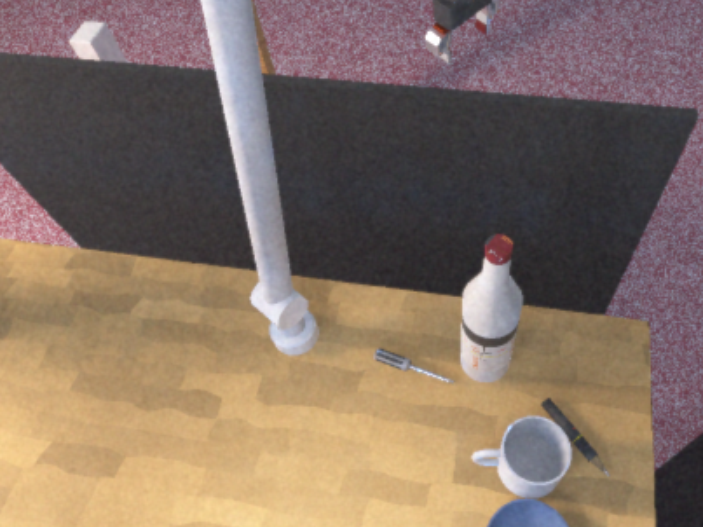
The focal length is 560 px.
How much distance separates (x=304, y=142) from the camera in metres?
1.027

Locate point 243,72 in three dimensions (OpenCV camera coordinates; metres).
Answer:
(-0.097, -0.176, 0.551)

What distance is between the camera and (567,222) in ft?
3.335

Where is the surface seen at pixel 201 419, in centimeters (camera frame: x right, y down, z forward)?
(-22.0, 23.6, 86.7)

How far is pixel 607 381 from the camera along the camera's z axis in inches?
31.23

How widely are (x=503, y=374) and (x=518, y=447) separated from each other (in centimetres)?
11.1

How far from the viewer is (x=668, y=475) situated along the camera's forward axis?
4.394ft

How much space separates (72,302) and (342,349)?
1.582ft

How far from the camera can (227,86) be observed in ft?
1.846

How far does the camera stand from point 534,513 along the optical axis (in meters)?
0.701

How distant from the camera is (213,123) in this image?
1.049 meters

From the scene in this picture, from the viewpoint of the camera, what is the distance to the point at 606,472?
0.713 meters

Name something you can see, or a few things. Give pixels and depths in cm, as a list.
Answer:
- marker (573, 435): 74.3 cm
- bottle (491, 314): 66.6 cm
- mug (529, 456): 74.9 cm
